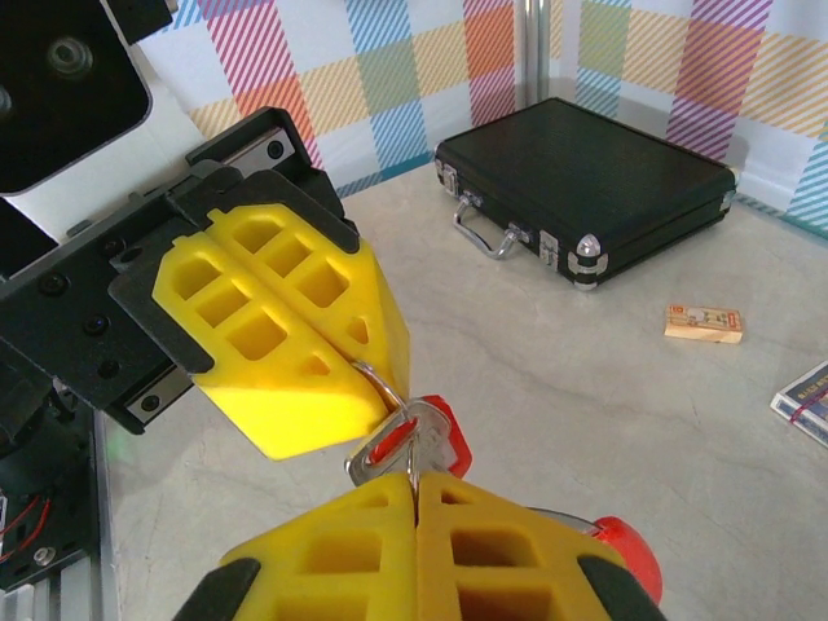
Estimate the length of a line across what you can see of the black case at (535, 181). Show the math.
Real size: about 31.0 cm
Edges: (440, 143), (679, 239)
Size in the image = sqrt((679 - 440)^2 + (239 - 143)^2) = 258 px
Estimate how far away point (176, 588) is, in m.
0.365
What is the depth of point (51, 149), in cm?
11.1
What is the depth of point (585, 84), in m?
0.760
